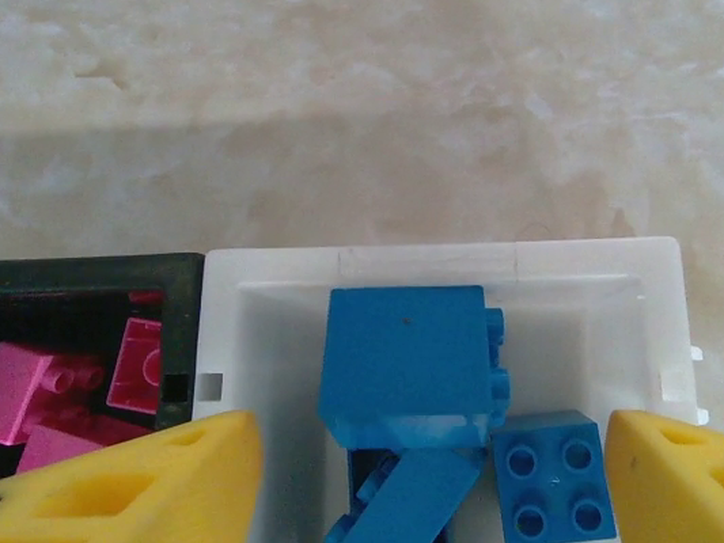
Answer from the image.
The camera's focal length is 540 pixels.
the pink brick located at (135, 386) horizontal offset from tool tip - left by 10.6 centimeters
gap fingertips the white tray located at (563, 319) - 11.9 centimeters
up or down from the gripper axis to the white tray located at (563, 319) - down
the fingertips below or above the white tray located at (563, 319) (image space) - below
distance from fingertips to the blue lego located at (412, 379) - 3.3 centimeters
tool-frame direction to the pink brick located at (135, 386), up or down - down
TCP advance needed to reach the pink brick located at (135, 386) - 8.0 centimeters
